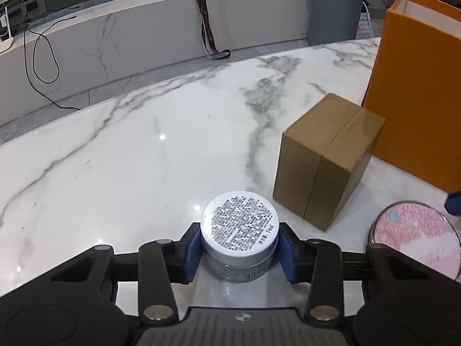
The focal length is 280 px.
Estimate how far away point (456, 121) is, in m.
0.152
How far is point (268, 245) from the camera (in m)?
0.121
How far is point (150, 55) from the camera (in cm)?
109.1
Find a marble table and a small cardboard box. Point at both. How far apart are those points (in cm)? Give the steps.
Marble table: at (109, 166), depth ≈ 20.6 cm
Small cardboard box: at (325, 159), depth ≈ 13.4 cm
Difference across the image ≈ 14.6 cm
Depth difference = 20.6 − 13.4 = 7.2 cm
Total distance = √(difference across the image² + depth difference²) = √(14.6² + 7.2²) = 16.3 cm
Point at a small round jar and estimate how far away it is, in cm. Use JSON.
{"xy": [238, 236], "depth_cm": 12.4}
